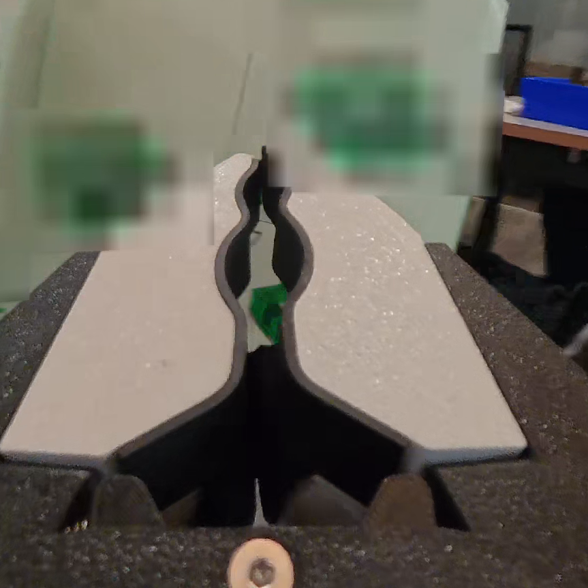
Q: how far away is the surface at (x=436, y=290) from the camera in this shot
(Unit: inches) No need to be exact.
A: about 3 inches
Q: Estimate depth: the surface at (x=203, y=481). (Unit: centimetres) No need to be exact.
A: about 8 centimetres
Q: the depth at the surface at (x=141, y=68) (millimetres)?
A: about 188 millimetres
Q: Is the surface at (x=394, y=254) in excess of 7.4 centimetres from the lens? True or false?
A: true
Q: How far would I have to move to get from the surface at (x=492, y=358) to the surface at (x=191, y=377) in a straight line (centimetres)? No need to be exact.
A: about 4 centimetres
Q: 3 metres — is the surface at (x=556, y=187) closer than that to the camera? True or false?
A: true
